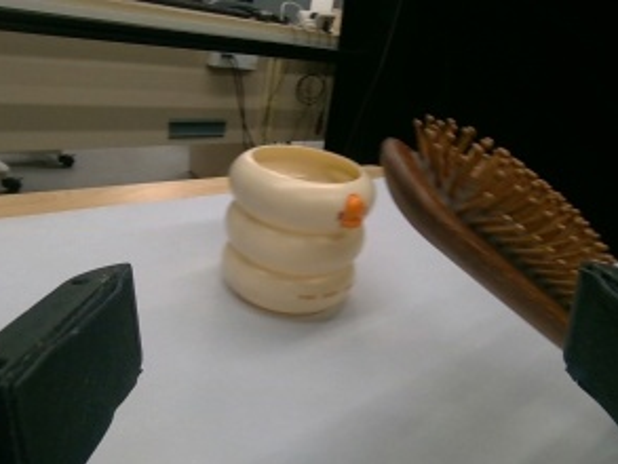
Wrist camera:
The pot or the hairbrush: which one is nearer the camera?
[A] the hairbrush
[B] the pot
[A]
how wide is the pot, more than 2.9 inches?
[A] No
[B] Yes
[B]
